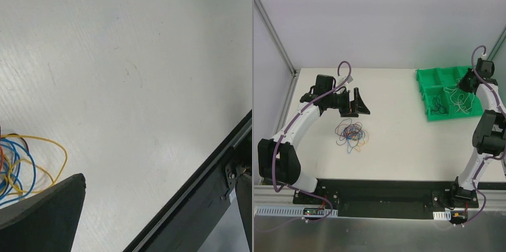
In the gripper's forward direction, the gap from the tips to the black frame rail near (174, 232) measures 11 cm.
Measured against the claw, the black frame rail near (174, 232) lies right.
